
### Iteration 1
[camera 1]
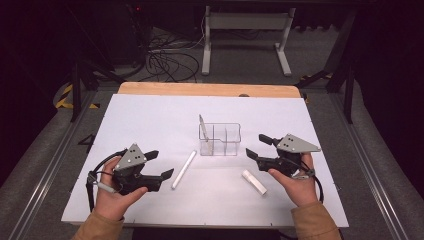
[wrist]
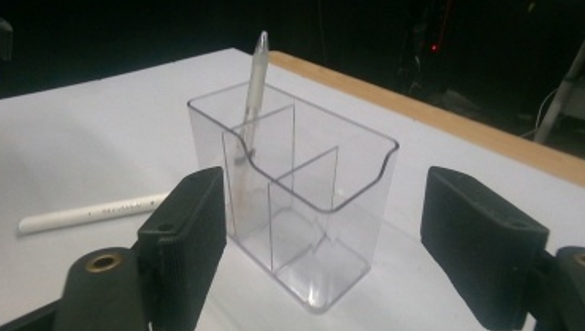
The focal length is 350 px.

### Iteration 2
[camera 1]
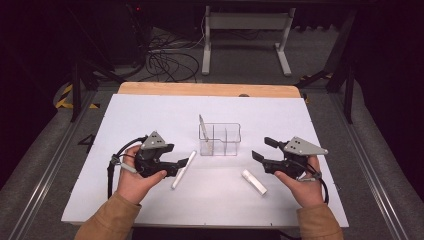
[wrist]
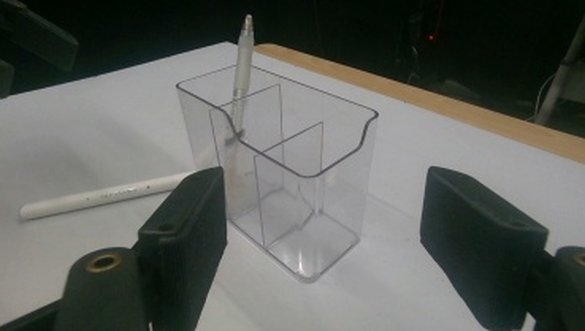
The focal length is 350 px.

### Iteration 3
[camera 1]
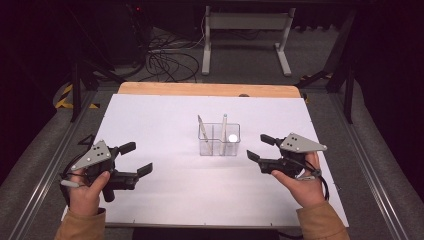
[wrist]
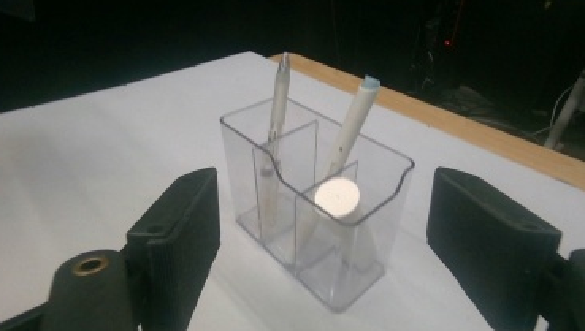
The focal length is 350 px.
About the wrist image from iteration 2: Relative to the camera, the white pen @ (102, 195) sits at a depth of twenty-eight centimetres.
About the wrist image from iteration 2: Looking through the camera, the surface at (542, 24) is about one hundred thirty-nine centimetres away.
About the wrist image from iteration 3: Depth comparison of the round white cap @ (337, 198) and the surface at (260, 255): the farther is the surface at (260, 255).
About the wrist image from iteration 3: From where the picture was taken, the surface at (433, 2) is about one hundred eighty centimetres away.
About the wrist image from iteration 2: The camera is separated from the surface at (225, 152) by twenty-two centimetres.
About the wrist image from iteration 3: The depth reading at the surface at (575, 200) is thirty-three centimetres.
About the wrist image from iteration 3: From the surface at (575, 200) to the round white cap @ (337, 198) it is twenty-eight centimetres.
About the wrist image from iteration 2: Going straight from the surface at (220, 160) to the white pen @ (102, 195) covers twelve centimetres.
